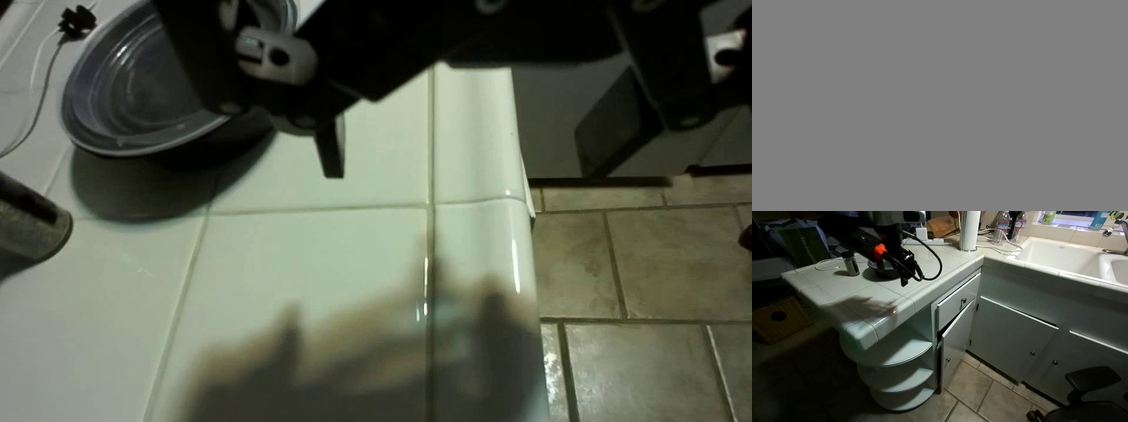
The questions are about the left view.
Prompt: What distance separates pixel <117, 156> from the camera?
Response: approximately 29.8cm

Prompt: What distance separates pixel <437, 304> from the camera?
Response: approximately 26.6cm

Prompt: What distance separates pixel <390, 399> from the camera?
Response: approximately 24.4cm

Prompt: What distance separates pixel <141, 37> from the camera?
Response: approximately 38.4cm

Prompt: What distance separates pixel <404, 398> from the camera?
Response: approximately 24.3cm

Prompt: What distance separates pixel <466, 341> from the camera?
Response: approximately 25.2cm

